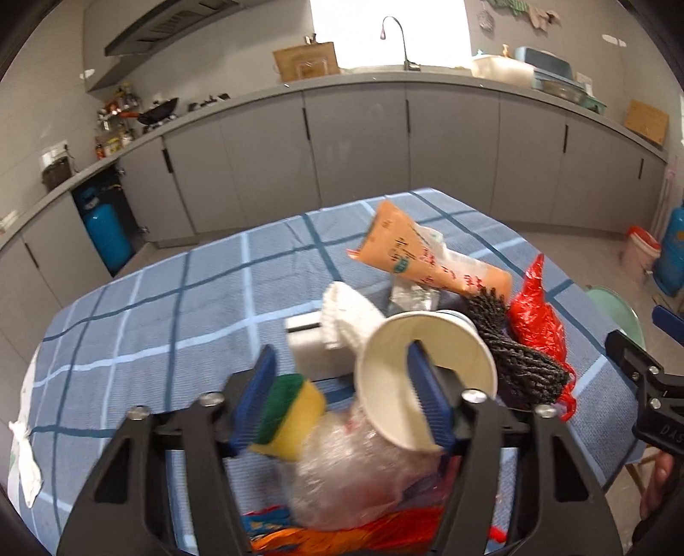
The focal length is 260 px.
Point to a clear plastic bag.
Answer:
[351,478]

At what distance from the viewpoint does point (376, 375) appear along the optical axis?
0.413 feet

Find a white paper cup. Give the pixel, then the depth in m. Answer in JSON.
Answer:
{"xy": [387, 393], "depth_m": 0.125}

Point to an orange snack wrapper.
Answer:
(342, 534)

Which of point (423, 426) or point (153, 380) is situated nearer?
point (423, 426)

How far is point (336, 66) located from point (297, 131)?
58.9 centimetres

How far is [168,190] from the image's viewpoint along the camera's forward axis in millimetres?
1245

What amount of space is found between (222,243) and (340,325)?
1.085 ft

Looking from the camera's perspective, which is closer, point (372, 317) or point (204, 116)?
point (372, 317)

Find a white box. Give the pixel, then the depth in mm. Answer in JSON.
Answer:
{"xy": [311, 347], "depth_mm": 175}

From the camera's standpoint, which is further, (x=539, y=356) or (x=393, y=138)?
(x=393, y=138)

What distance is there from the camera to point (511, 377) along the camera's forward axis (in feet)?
0.514

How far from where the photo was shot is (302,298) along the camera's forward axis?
0.283 meters

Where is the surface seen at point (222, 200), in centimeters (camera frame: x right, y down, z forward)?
(-62.7, -43.4, 128.3)

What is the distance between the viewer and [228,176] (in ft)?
3.903

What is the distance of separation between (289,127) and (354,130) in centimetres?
28.8

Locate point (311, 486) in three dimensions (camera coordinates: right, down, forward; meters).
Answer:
(-0.013, 0.095, 0.094)

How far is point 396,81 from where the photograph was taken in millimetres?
822

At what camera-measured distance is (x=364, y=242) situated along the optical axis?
208 mm

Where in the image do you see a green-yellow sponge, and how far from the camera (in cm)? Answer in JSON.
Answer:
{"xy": [295, 410], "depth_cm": 13.1}

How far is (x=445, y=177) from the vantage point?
1.073m

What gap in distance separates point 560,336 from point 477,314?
85mm
